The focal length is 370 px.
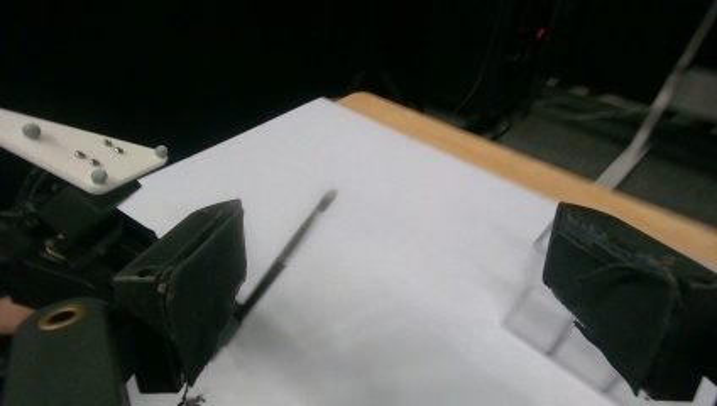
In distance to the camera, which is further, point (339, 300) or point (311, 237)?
point (311, 237)

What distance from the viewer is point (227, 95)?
1.050 meters

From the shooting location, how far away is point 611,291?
0.233 ft

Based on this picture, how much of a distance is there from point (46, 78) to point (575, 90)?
225.9cm

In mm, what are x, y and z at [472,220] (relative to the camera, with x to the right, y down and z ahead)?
(128, 20, 412)

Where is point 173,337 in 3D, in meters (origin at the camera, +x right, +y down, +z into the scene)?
(-0.032, 0.023, 0.063)

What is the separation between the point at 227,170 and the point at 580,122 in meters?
1.821

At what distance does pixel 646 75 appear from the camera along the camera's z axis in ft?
5.750

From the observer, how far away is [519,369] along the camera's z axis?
0.943 ft

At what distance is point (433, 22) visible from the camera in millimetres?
1426

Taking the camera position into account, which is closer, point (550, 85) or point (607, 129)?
point (607, 129)

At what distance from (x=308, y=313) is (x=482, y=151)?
1.197 ft

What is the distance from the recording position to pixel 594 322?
0.075 meters

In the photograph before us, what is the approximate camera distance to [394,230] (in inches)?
15.89

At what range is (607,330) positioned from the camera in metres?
0.072

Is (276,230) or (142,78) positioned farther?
(142,78)

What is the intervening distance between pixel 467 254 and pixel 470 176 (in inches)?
5.29

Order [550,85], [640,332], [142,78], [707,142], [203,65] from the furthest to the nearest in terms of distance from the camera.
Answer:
[550,85] → [707,142] → [203,65] → [142,78] → [640,332]

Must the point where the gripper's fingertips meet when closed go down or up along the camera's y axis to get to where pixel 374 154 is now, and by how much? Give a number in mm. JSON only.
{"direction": "up", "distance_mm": 73}

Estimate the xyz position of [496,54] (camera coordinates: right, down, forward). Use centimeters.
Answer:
(54.9, -58.5, 145.1)

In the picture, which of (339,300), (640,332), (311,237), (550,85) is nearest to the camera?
(640,332)

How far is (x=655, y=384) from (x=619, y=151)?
188.8 cm

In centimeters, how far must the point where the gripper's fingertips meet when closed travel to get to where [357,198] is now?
33.1

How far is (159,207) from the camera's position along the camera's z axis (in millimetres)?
438

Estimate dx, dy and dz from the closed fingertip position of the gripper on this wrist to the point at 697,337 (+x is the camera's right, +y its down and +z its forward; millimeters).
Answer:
(47, 16, -52)

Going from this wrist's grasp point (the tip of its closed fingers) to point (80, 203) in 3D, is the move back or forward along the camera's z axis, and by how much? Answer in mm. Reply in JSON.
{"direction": "forward", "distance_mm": 70}

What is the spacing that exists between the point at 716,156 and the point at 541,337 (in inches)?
73.40
